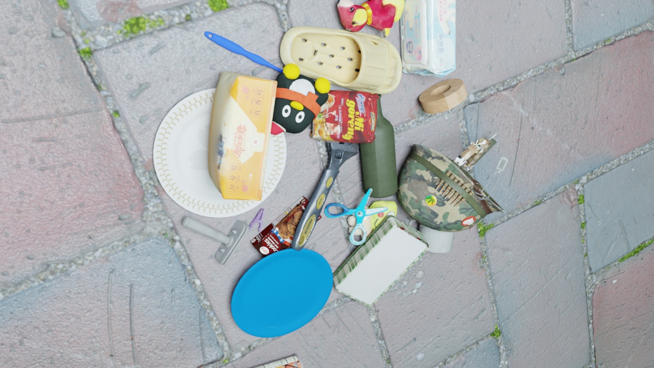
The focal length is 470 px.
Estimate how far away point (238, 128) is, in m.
0.743
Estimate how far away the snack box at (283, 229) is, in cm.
95.0
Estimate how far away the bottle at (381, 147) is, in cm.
95.3
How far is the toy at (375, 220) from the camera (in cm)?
101.8
